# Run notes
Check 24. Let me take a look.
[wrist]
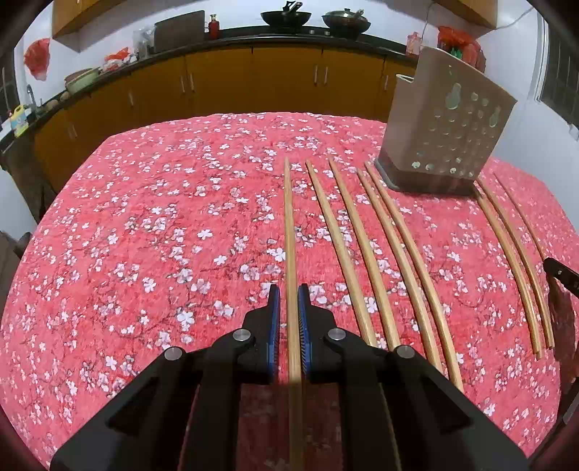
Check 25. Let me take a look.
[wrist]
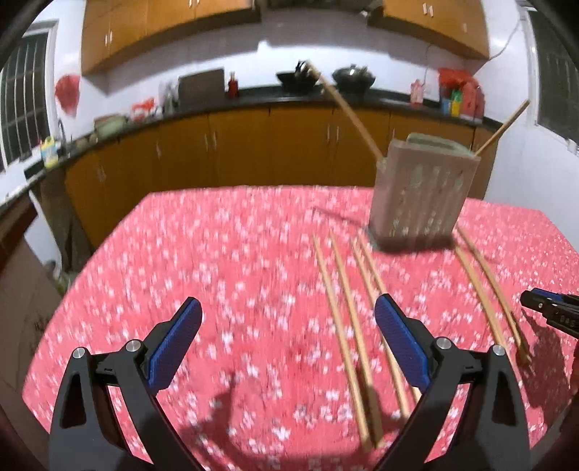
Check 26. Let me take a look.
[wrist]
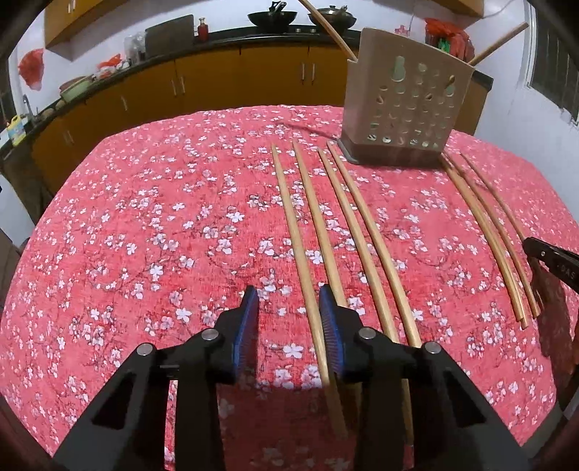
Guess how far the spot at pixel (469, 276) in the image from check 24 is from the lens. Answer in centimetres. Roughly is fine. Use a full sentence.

The distance between the lens and the spot at pixel (469, 276) in the image from check 24 is 14 cm.

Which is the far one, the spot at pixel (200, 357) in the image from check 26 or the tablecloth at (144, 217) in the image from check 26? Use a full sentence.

Of the spot at pixel (200, 357) in the image from check 26 and the tablecloth at (144, 217) in the image from check 26, the more remote from the camera is the tablecloth at (144, 217) in the image from check 26.

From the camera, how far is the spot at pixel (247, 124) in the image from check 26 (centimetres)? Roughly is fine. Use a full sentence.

The spot at pixel (247, 124) in the image from check 26 appears at a camera distance of 28 cm.

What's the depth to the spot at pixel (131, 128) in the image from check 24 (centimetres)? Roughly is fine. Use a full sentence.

Seen from the camera, the spot at pixel (131, 128) in the image from check 24 lies at a depth of 110 cm.

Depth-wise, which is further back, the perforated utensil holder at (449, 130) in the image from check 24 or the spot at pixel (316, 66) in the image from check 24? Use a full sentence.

When the perforated utensil holder at (449, 130) in the image from check 24 and the spot at pixel (316, 66) in the image from check 24 are compared by camera distance, the farther is the spot at pixel (316, 66) in the image from check 24.

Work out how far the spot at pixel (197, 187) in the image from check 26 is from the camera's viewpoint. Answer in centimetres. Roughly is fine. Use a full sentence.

The estimated depth of the spot at pixel (197, 187) in the image from check 26 from the camera is 19 cm.

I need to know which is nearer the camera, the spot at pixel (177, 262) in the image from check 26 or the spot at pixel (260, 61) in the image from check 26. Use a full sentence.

Of the spot at pixel (177, 262) in the image from check 26 and the spot at pixel (260, 61) in the image from check 26, nearest the camera position is the spot at pixel (177, 262) in the image from check 26.

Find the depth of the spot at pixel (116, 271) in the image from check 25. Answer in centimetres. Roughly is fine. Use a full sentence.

Seen from the camera, the spot at pixel (116, 271) in the image from check 25 lies at a depth of 25 cm.

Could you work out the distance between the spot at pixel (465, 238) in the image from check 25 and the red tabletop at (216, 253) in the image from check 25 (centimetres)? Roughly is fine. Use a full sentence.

From the spot at pixel (465, 238) in the image from check 25 to the red tabletop at (216, 253) in the image from check 25 it is 40 cm.

